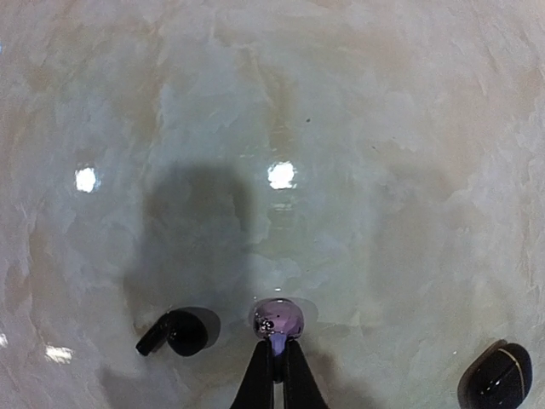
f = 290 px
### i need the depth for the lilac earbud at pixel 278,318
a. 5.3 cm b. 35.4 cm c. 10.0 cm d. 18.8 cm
c

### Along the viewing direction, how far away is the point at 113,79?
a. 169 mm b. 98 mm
b

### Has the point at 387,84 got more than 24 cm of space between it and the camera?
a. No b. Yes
a

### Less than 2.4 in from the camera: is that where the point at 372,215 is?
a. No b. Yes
a

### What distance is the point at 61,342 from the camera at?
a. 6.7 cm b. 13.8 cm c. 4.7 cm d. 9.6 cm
d

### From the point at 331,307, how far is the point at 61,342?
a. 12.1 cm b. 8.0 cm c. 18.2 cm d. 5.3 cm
a

